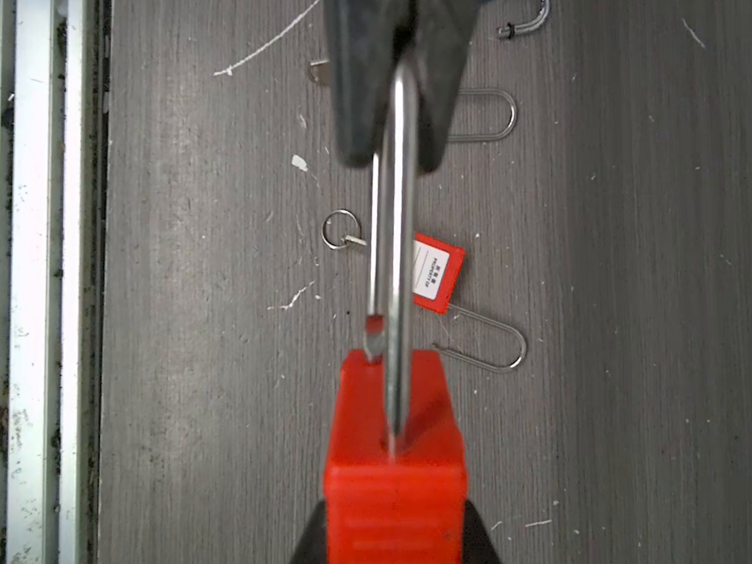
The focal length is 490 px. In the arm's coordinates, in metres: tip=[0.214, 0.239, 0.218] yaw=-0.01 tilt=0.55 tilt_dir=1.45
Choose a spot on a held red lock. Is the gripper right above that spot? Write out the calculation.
Held red lock: at (396, 484)
Spot straight below the gripper: (390, 523)
Gap right in the picture ≈ -0.001 m
Gap up in the picture ≈ 0.017 m
Picture right, in the arm's axes = (cos(yaw), sin(yaw)) = (cos(-0.01), sin(-0.01)) = (1.000, -0.010)
Picture up, in the arm's axes = (-sin(yaw), cos(yaw)) = (0.010, 1.000)
Move = gap right * picture right + gap up * picture up = -0.001 * (1.000, -0.010) + 0.017 * (0.010, 1.000) = (-0.001, 0.017) m
New position = tip + move = (0.214, 0.239) + (-0.001, 0.017) = (0.213, 0.256) m
Length of the move = sqrt((-0.001)^2 + 0.017^2) = 0.017 m
Lined up (within 0.02 m)? 0.017 < 0.02, so yes
